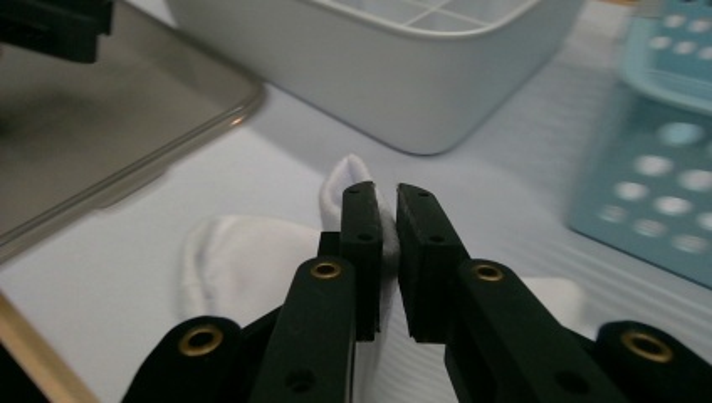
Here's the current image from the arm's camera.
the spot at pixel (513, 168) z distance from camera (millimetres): 213
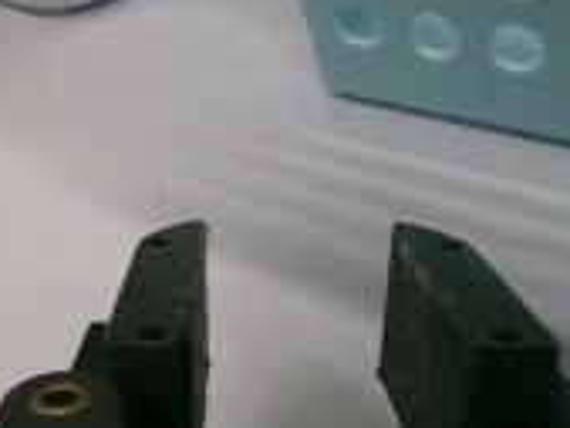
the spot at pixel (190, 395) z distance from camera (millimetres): 74
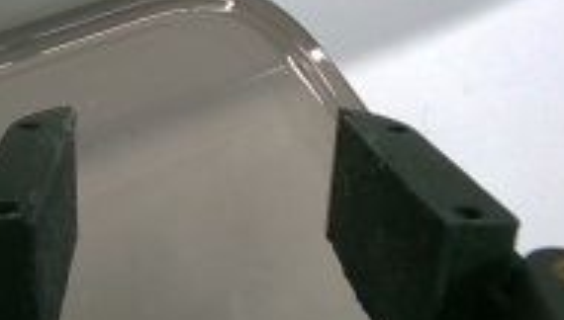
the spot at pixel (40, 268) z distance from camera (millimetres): 71
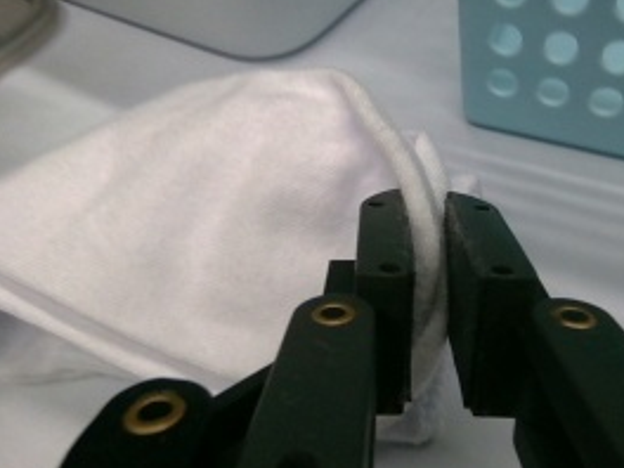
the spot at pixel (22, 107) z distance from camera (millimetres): 229
